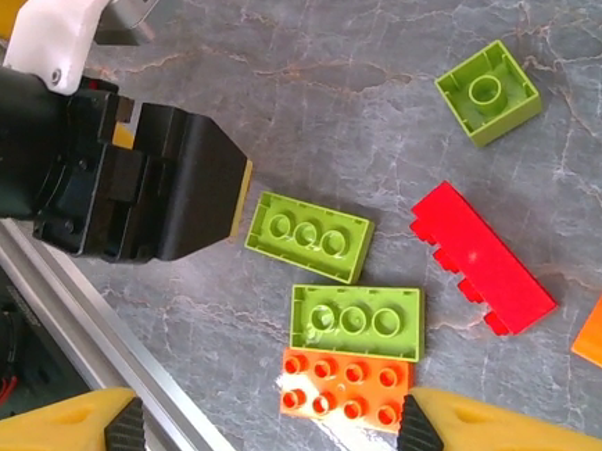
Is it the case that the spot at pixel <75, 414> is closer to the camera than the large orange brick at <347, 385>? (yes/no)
yes

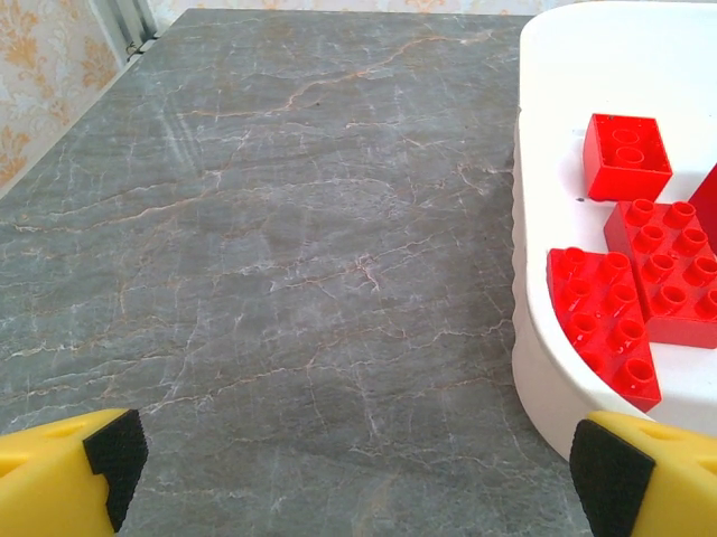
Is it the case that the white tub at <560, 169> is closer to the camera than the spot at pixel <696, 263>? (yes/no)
no

